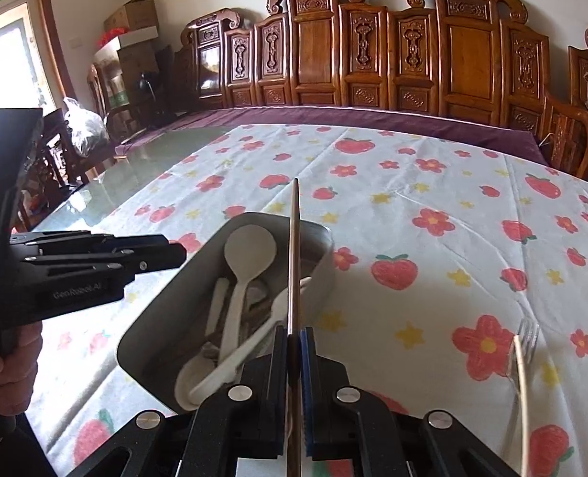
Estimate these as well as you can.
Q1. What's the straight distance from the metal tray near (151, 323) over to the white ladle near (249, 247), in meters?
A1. 0.130 meters

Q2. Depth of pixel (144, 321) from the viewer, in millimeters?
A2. 228 millimeters

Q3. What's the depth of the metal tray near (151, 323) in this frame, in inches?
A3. 9.2 inches

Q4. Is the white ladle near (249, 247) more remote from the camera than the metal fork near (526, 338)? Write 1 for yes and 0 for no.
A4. 1

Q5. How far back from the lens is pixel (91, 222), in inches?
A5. 20.2 inches

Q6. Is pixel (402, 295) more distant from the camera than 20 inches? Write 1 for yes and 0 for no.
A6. 0

